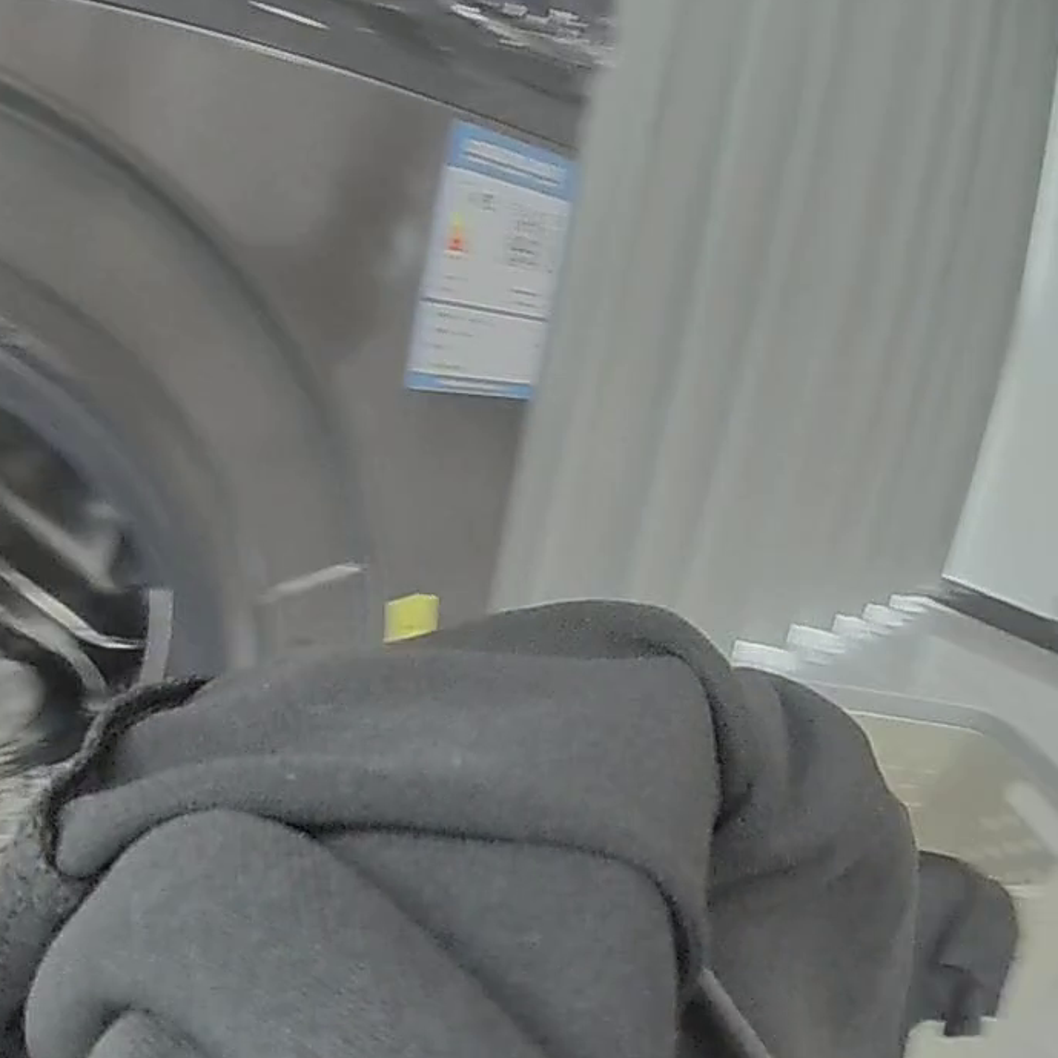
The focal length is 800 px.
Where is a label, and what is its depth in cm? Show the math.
Pixel: (486, 263)
Edge pixels: (468, 396), (516, 135)
Size in pixels = √((516 − 468)² + (396 − 135)²) = 265 px
Actual size ≈ 11.2 cm
Depth = focal length × actual size ÷ size in pixels = 800 × 11.2 ÷ 265 = 33.8 cm
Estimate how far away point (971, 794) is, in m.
0.716
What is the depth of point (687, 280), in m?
1.068
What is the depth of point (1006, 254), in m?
1.963
